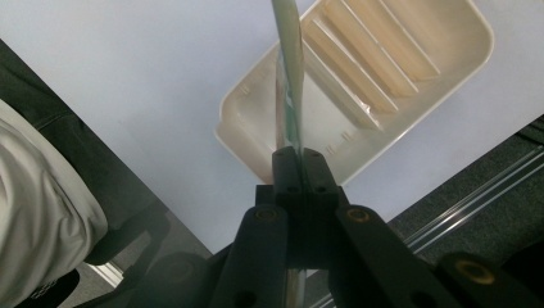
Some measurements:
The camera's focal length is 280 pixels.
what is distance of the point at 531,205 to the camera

107.8 cm

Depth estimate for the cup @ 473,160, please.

not found

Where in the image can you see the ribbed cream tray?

411,71

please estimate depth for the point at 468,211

109.5 cm

